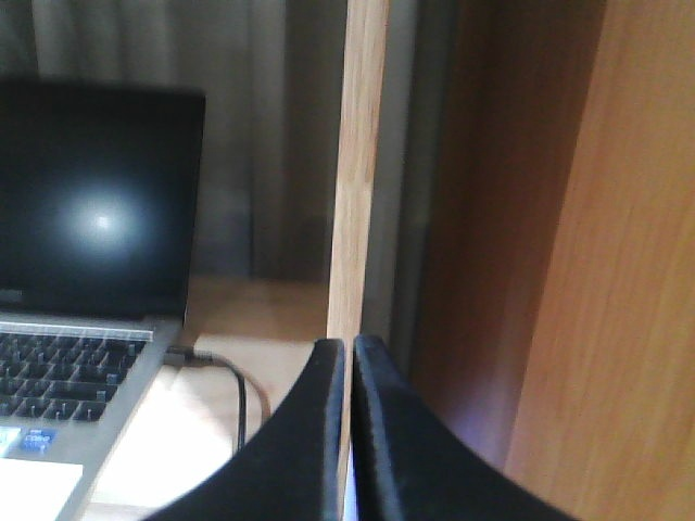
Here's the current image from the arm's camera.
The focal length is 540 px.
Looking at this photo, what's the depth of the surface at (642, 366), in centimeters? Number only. 30
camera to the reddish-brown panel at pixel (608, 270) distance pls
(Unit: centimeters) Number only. 30
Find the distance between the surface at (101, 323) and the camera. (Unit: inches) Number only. 18
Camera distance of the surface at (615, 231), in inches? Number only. 12
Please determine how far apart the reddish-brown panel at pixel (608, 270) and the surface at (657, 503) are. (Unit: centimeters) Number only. 13
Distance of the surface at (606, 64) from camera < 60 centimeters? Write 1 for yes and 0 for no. 1
